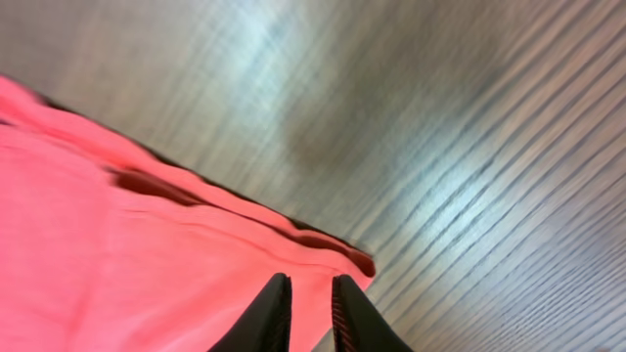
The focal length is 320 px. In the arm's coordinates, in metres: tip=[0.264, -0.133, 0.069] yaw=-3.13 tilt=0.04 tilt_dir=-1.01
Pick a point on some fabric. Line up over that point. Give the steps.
Fabric: at (142, 255)
Spot straight below the gripper: (314, 181)
Error right in the picture ≈ -0.105 m
Error up in the picture ≈ -0.050 m
Picture right, in the arm's axes = (cos(yaw), sin(yaw)) = (cos(-3.13), sin(-3.13)) = (-1.000, -0.012)
Picture up, in the arm's axes = (-sin(yaw), cos(yaw)) = (0.012, -1.000)
Move = error right × picture right + error up × picture up = -0.105 × (-1.000, -0.012) + (-0.050) × (0.012, -1.000) = (0.104, 0.051) m
New position = tip + move = (0.264, -0.133) + (0.104, 0.051) = (0.368, -0.082) m
Length of the move = √(0.104² + 0.051²) = 0.116 m
Lined up before moving (within 0.02 m)? 0.116 ≥ 0.02, so no
